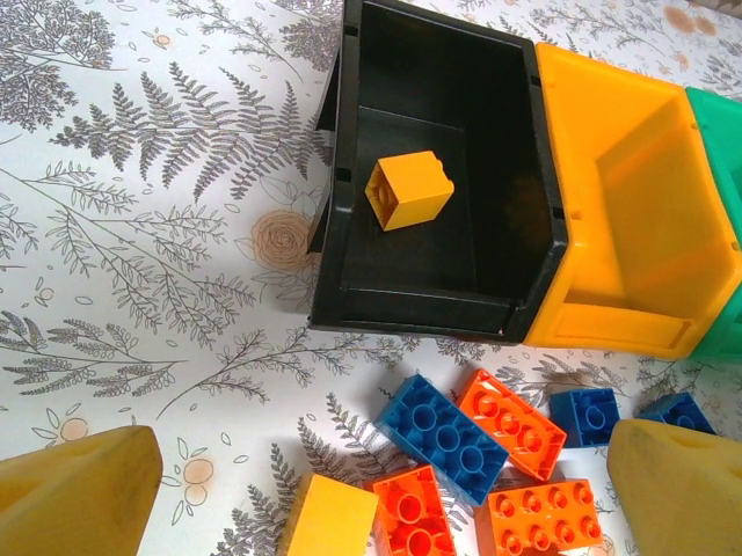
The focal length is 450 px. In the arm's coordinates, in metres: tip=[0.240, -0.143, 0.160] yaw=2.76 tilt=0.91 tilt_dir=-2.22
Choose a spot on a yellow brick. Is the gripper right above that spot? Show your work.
Yellow brick: at (331, 516)
Going straight down, the gripper lands at: (286, 462)
Error right in the image ≈ 0.017 m
Error up in the image ≈ -0.022 m
Image right, in the arm's axes = (cos(yaw), sin(yaw)) = (cos(2.76), sin(2.76)) = (-0.928, 0.372)
Image up, in the arm's axes = (-sin(yaw), cos(yaw)) = (-0.372, -0.928)
Move = error right × image right + error up × image up = 0.017 × (-0.928, 0.372) + (-0.022) × (-0.372, -0.928) = (-0.008, 0.027) m
Target = tip + move = (0.240, -0.143) + (-0.008, 0.027) = (0.232, -0.116) m
Length of the move = √((-0.008)² + 0.027²) = 0.028 m
Lined up (within 0.02 m)? 0.028 ≥ 0.02, so no
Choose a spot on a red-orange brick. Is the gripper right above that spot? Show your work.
Red-orange brick: at (410, 519)
Going straight down, the gripper lands at: (286, 462)
Error right in the image ≈ 0.057 m
Error up in the image ≈ -0.026 m
Image right, in the arm's axes = (cos(yaw), sin(yaw)) = (cos(2.76), sin(2.76)) = (-0.928, 0.372)
Image up, in the arm's axes = (-sin(yaw), cos(yaw)) = (-0.372, -0.928)
Move = error right × image right + error up × image up = 0.057 × (-0.928, 0.372) + (-0.026) × (-0.372, -0.928) = (-0.043, 0.045) m
Target = tip + move = (0.240, -0.143) + (-0.043, 0.045) = (0.197, -0.098) m
Length of the move = √((-0.043)² + 0.045²) = 0.062 m
Lined up (within 0.02 m)? 0.062 ≥ 0.02, so no
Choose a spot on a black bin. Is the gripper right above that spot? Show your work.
Black bin: at (464, 116)
Going straight down, the gripper lands at: (286, 462)
Error right in the image ≈ 0.107 m
Error up in the image ≈ 0.229 m
Image right, in the arm's axes = (cos(yaw), sin(yaw)) = (cos(2.76), sin(2.76)) = (-0.928, 0.372)
Image up, in the arm's axes = (-sin(yaw), cos(yaw)) = (-0.372, -0.928)
Move = error right × image right + error up × image up = 0.107 × (-0.928, 0.372) + 0.229 × (-0.372, -0.928) = (-0.184, -0.173) m
Target = tip + move = (0.240, -0.143) + (-0.184, -0.173) = (0.056, -0.316) m
Length of the move = √((-0.184)² + (-0.173)²) = 0.253 m
Lined up (within 0.02 m)? 0.253 ≥ 0.02, so no
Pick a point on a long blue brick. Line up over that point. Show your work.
Long blue brick: at (446, 434)
Going straight down, the gripper lands at: (286, 462)
Error right in the image ≈ 0.080 m
Error up in the image ≈ 0.013 m
Image right, in the arm's axes = (cos(yaw), sin(yaw)) = (cos(2.76), sin(2.76)) = (-0.928, 0.372)
Image up, in the arm's axes = (-sin(yaw), cos(yaw)) = (-0.372, -0.928)
Move = error right × image right + error up × image up = 0.080 × (-0.928, 0.372) + 0.013 × (-0.372, -0.928) = (-0.079, 0.018) m
Target = tip + move = (0.240, -0.143) + (-0.079, 0.018) = (0.161, -0.125) m
Length of the move = √((-0.079)² + 0.018²) = 0.081 m
Lined up to begin with (within 0.02 m)? 0.081 ≥ 0.02, so no
